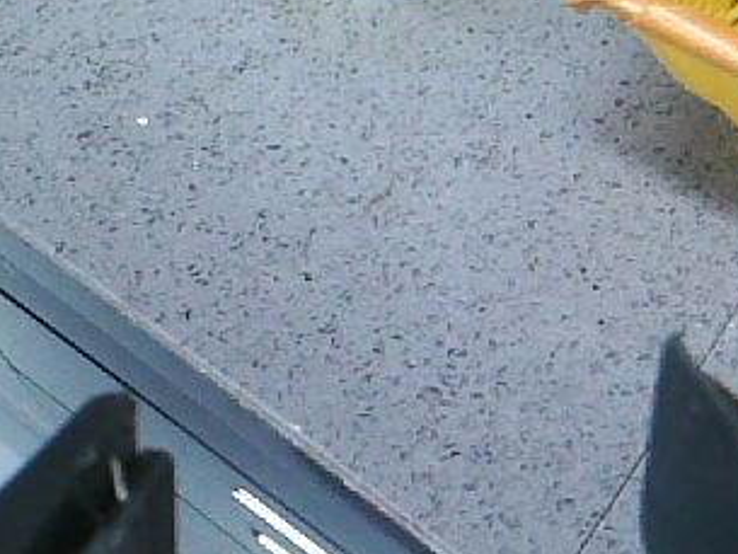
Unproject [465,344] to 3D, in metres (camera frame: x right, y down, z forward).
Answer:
(0.026, 0.018, 0.329)

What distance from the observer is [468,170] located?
0.35m

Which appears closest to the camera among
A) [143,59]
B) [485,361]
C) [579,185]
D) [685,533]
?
[685,533]

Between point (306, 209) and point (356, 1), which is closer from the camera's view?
point (306, 209)

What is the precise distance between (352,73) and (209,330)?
95mm

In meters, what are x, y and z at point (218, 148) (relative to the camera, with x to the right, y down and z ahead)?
(-0.046, -0.039, 0.361)

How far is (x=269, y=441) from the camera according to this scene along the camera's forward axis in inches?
13.08

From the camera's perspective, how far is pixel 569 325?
1.085 ft

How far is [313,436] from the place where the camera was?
0.32m

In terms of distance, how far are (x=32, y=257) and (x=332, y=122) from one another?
0.10 m

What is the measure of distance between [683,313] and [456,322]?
63mm

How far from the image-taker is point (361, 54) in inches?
14.78

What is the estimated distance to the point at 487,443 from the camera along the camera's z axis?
1.040 feet

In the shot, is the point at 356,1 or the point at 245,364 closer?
the point at 245,364

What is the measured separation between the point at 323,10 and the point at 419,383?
0.434 ft

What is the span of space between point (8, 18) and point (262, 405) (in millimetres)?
161

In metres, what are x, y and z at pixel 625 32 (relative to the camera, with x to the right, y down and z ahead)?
(0.082, -0.078, 0.375)

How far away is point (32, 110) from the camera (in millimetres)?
369

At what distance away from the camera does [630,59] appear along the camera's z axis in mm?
370

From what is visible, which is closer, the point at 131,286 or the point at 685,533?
the point at 685,533

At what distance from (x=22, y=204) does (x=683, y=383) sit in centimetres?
27.8

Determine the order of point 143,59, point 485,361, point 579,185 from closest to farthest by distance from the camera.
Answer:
point 485,361, point 579,185, point 143,59

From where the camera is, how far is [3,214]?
0.35 metres
